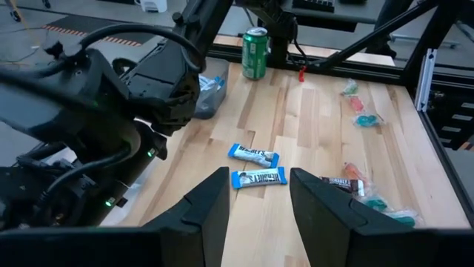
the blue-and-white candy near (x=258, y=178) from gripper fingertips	30.7 cm
